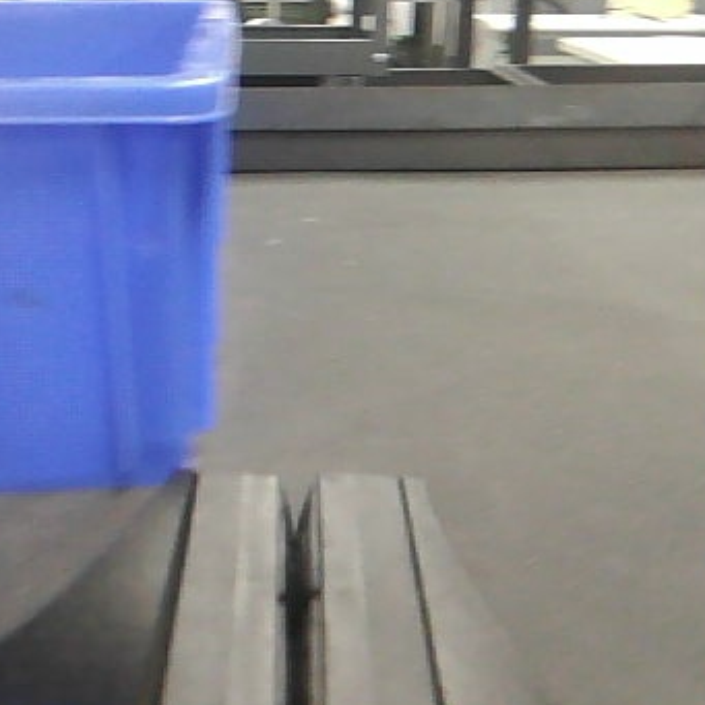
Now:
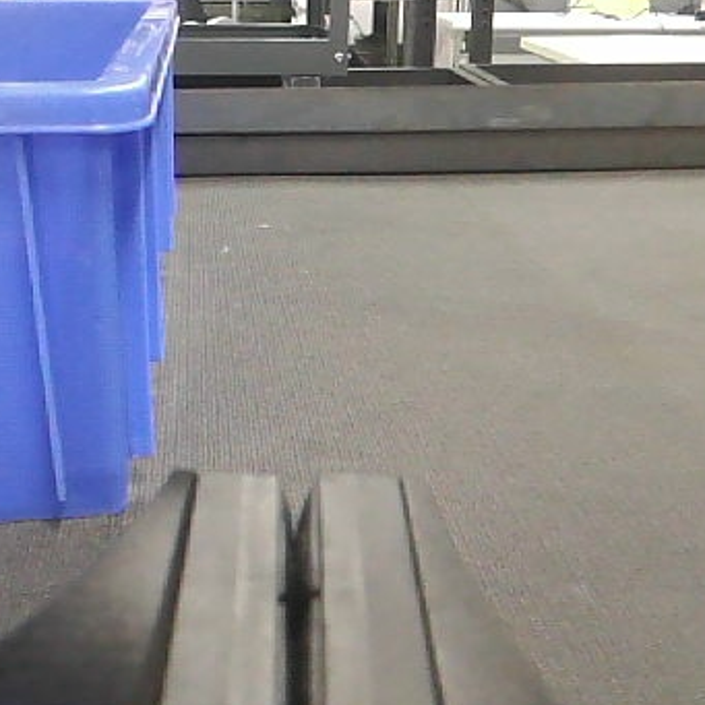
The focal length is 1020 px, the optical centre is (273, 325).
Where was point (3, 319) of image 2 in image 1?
[81, 298]
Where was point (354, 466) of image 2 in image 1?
[403, 444]
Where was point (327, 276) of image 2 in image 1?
[373, 268]
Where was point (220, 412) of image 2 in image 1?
[274, 393]
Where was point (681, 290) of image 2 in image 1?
out of view
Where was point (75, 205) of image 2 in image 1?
[150, 193]
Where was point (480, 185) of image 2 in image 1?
[521, 182]
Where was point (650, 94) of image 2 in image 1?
[691, 94]
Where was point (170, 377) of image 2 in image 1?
[225, 360]
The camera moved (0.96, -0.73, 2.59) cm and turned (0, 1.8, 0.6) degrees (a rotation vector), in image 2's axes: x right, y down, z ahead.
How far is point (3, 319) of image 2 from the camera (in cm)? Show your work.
Match in image 1: (81, 298)
Lens distortion: small
Corrected for the turn = (81, 298) rotated by (0, -1.8, -0.6) degrees = (47, 300)
Disparity in x = 47 - 3 = 44 px
Pixels from centre = 47 - 273 = -226 px
Depth = (focal length * move right - pixels from centre * move ahead) / disparity = (1020 * 0.96 - (-226) * 2.59) / 44 = (979.2 - (-585.34)) / 44 = 1564.54 / 44 = 35.6 cm
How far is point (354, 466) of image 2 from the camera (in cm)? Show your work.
Match in image 1: (403, 444)
Lens distortion: small
Corrected for the turn = (403, 444) rotated by (0, -1.8, -0.6) degrees = (372, 442)
Disparity in y = 442 - 466 = -24 px
Pixels from centre = 442 - 325 = 117 px
Depth = (focal length * move down - pixels from centre * move ahead) / disparity = (1020 * (-0.73) - 117 * 2.59) / (-24) = (-744.6 - 303.03) / (-24) = -1047.63 / (-24) = 43.7 cm
